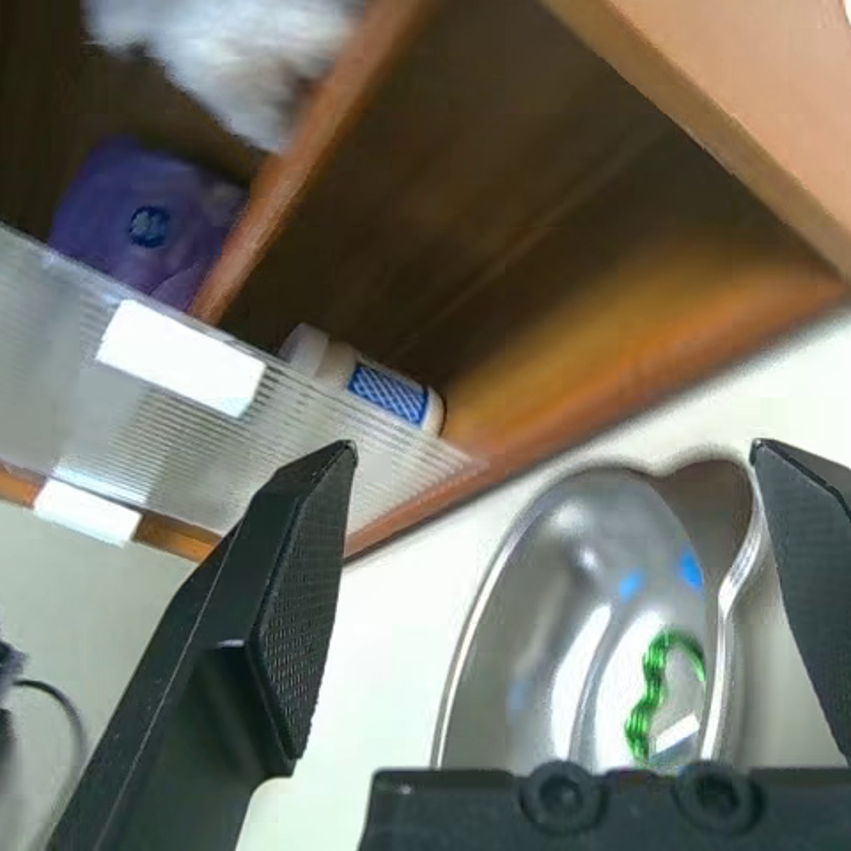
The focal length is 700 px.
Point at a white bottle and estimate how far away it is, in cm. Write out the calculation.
Location: (325, 359)
Edges: (285, 339), (442, 417)
Apparent size = √((442 − 285)² + (417 − 339)²) = 175 px
Actual size ≈ 11.3 cm
Depth = focal length × actual size ÷ apparent size = 700 × 11.3 ÷ 175 = 45.2 cm
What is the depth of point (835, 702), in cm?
8.3
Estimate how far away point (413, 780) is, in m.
0.06
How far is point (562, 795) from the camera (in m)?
0.06
